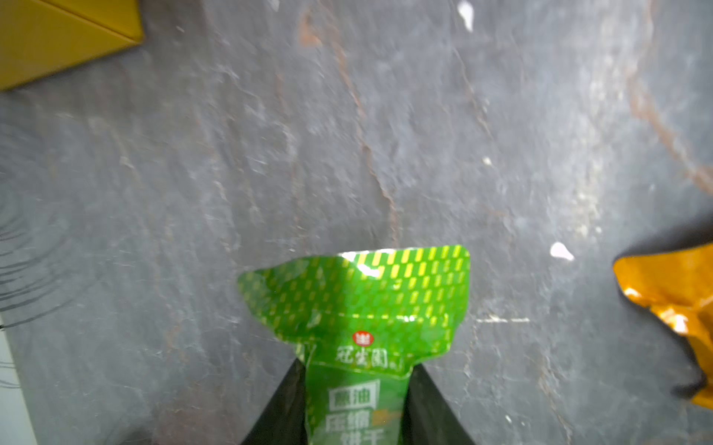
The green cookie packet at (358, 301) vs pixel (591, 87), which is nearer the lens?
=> the green cookie packet at (358, 301)
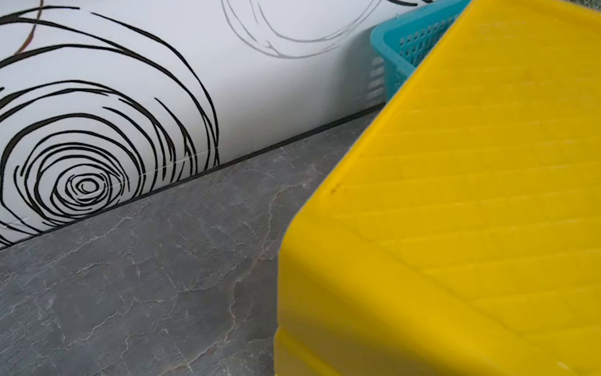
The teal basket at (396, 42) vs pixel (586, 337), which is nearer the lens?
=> pixel (586, 337)
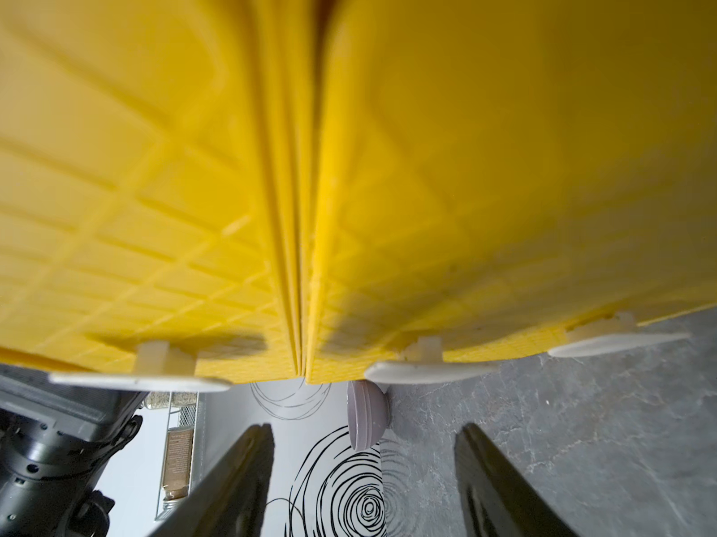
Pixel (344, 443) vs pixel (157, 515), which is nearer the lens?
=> pixel (157, 515)
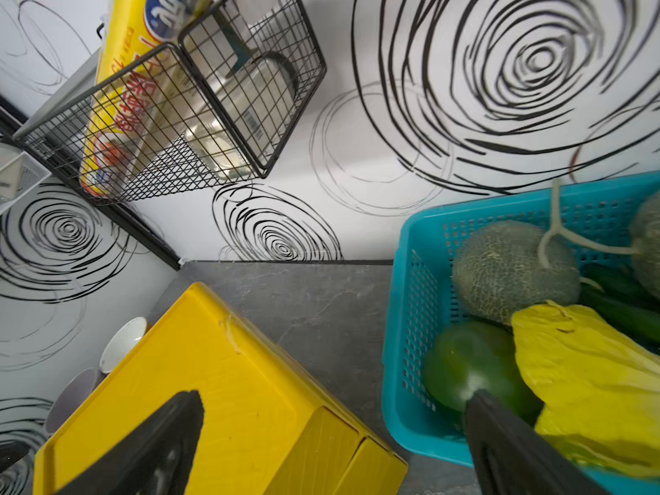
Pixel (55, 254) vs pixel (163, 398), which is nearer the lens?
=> pixel (163, 398)
